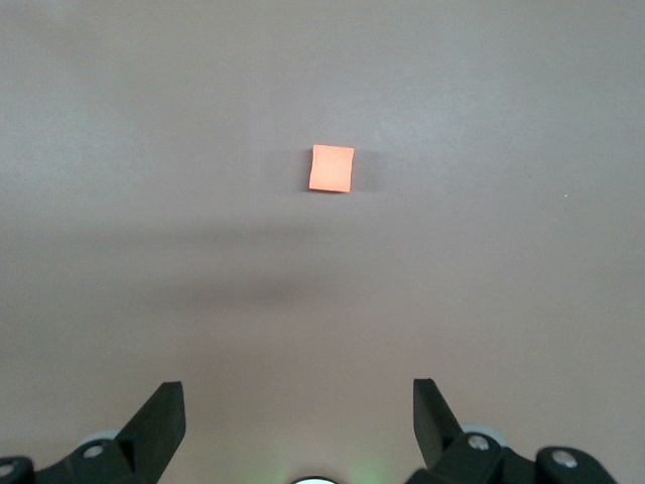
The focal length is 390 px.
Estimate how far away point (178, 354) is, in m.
0.697
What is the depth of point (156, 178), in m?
0.638
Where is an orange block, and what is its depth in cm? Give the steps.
Location: (333, 160)
Edges: (329, 190), (333, 146)
Apparent size = √((333 - 329)² + (190 - 146)²) = 44 px
Actual size ≈ 6.2 cm
Distance = focal length · actual size / apparent size = 390 · 6.2 / 44 = 55.0 cm
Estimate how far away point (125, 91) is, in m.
0.614
